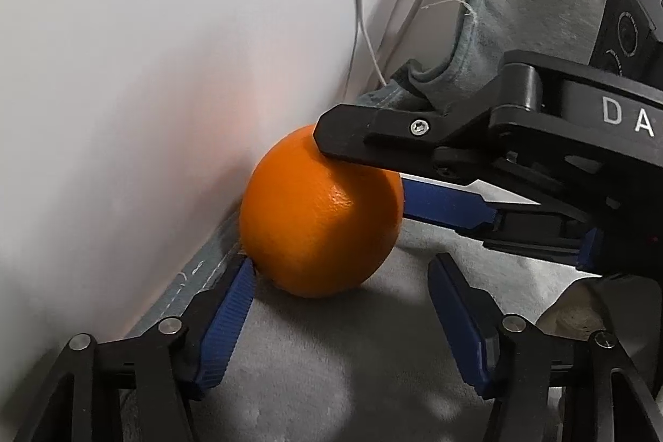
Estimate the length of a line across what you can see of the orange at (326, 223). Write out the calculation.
Physical size ≈ 6.0 cm
Endpoints: (250, 180), (385, 257)
Size in the image = √((385 - 250)² + (257 - 180)²) = 155 px
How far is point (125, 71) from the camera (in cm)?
6.1
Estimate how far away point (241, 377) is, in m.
0.100
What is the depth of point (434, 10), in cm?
24.4
